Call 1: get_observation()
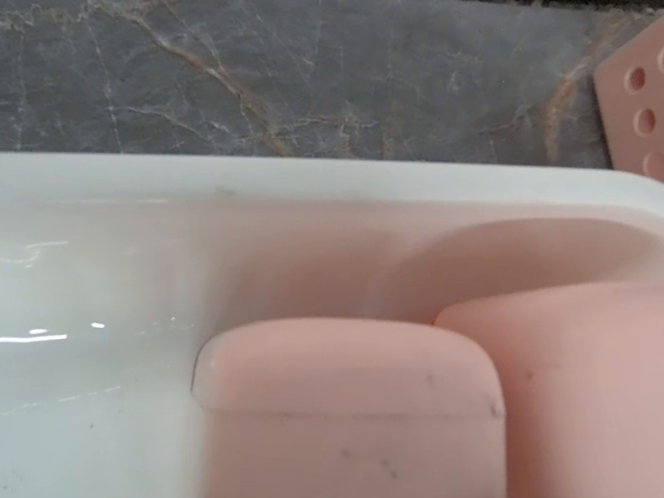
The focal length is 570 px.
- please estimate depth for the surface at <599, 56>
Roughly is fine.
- 23 centimeters
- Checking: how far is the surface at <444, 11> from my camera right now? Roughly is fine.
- 21 centimeters
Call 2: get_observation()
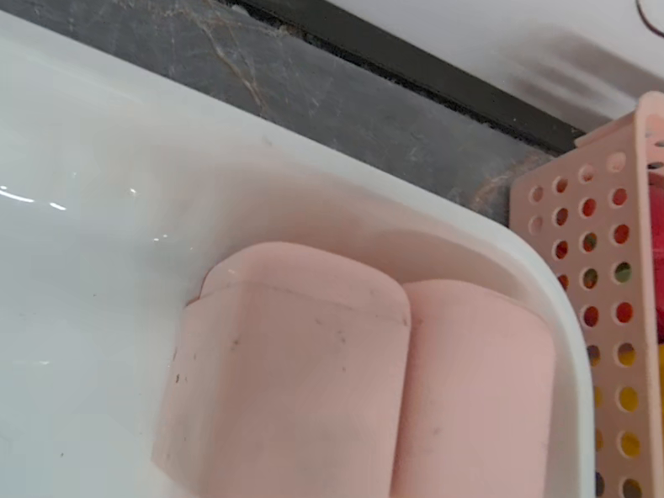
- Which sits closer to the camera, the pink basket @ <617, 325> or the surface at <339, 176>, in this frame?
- The surface at <339, 176>
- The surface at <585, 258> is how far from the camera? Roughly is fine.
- 24 centimeters
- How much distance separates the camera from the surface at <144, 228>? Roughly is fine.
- 20 centimeters
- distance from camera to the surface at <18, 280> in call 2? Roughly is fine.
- 19 centimeters
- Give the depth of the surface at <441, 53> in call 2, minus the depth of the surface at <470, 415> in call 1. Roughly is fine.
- 22 centimeters
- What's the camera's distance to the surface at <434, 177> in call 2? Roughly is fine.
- 28 centimeters
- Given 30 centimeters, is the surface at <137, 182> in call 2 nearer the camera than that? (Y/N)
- Y
